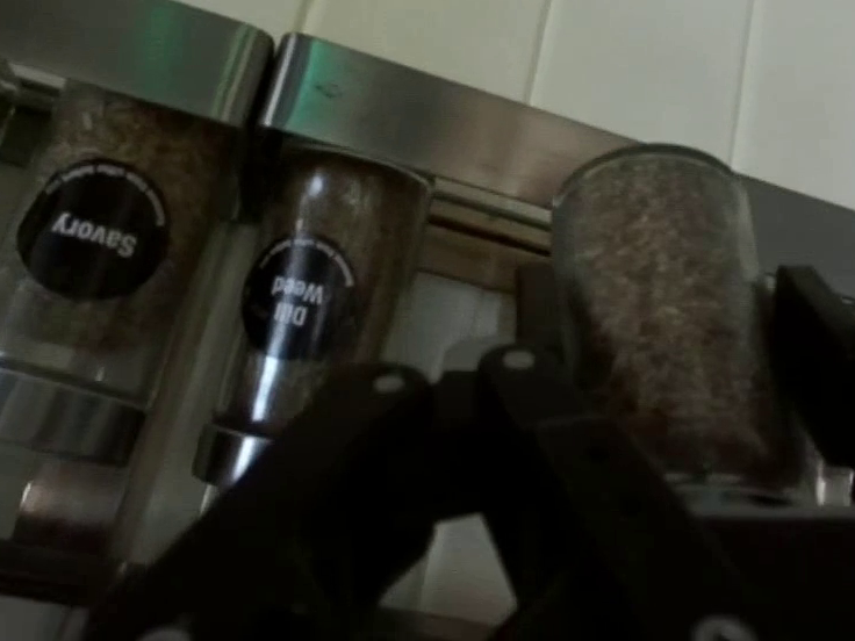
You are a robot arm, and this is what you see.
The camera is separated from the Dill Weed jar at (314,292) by 21.4 cm.
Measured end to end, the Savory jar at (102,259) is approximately 7.6 cm.
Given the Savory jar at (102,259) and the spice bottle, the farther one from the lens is the Savory jar.
